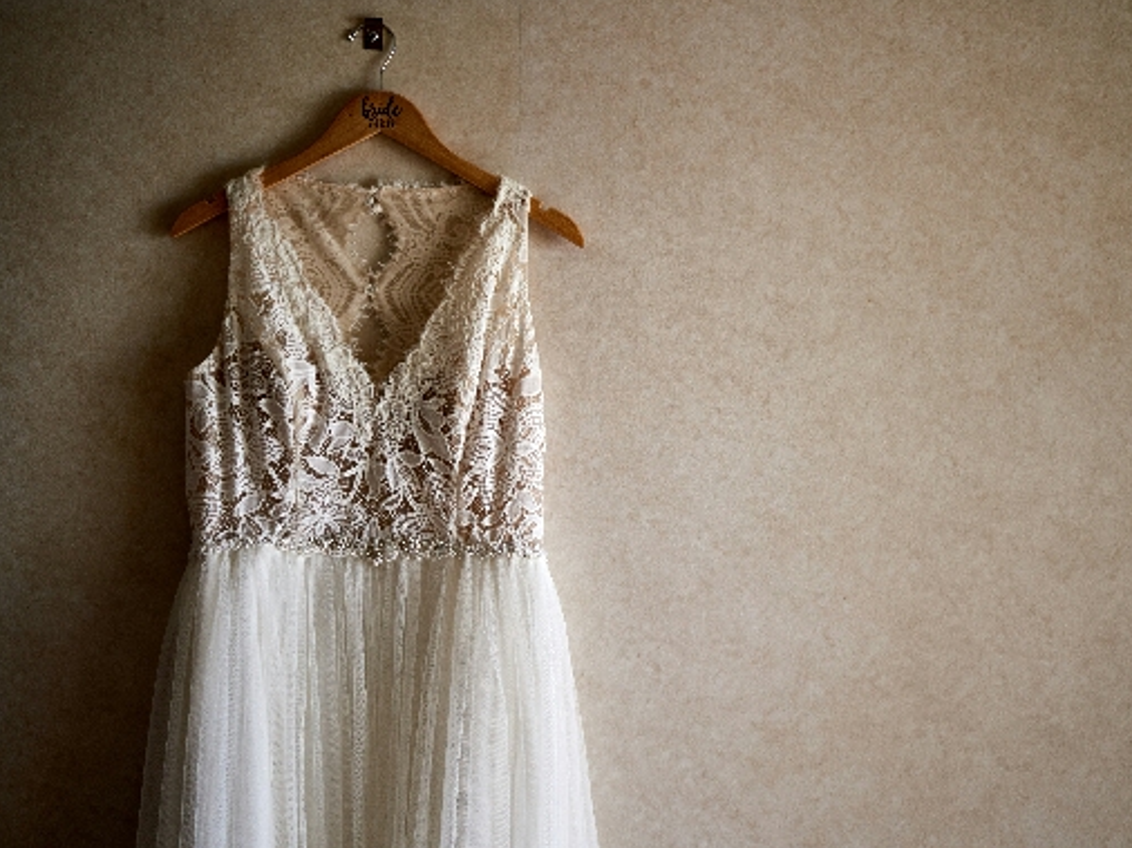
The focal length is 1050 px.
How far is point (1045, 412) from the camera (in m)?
1.244
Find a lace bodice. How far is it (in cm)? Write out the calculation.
Position in the image: (372, 377)
Opposite edges: (341, 551), (403, 189)
Span in pixels = √((403 − 341)² + (551 − 189)²) = 367 px
Physical span ≈ 39.2 cm
Distance = focal length × physical span / span in pixels = 1050 × 39.2 / 367 = 112.2 cm
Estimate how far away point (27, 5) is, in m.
1.184
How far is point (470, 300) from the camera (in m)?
1.130
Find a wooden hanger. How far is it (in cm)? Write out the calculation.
Position in the image: (370, 126)
Opposite edges: (191, 206), (576, 224)
Span in pixels = √((576 − 191)² + (224 − 206)²) = 385 px
Physical span ≈ 42.8 cm
Distance = focal length × physical span / span in pixels = 1050 × 42.8 / 385 = 116.7 cm
